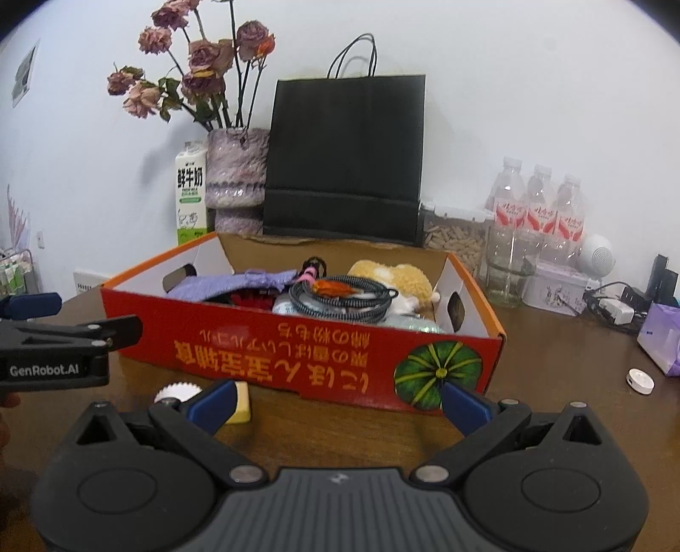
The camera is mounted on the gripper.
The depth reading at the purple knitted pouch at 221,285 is 29 centimeters.
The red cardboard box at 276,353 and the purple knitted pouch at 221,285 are 11 centimeters apart.
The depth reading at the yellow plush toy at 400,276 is 35 centimeters.
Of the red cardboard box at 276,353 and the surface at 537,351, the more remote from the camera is the surface at 537,351.
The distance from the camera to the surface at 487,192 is 51 centimeters.
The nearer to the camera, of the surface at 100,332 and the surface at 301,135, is the surface at 100,332.
